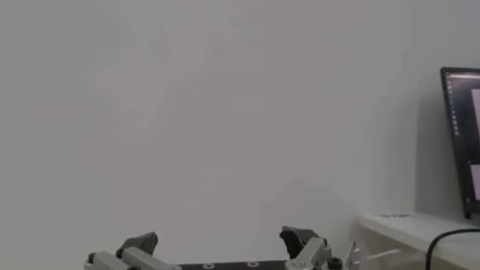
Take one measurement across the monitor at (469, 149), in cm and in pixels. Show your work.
Real span ≈ 23.2 cm
Opposite edges: (469, 68), (469, 219)
Apparent span = 219 - 68 = 151 px
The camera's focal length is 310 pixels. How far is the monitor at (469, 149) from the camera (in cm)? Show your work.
Depth = focal length * real span / apparent span = 310 * 23.2 / 151 = 47.6 cm
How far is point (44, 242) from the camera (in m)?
0.47
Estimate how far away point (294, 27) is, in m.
0.47
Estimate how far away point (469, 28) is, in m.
0.51
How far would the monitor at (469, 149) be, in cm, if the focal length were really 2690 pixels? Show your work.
Depth = focal length * real span / apparent span = 2690 * 23.2 / 151 = 413.3 cm
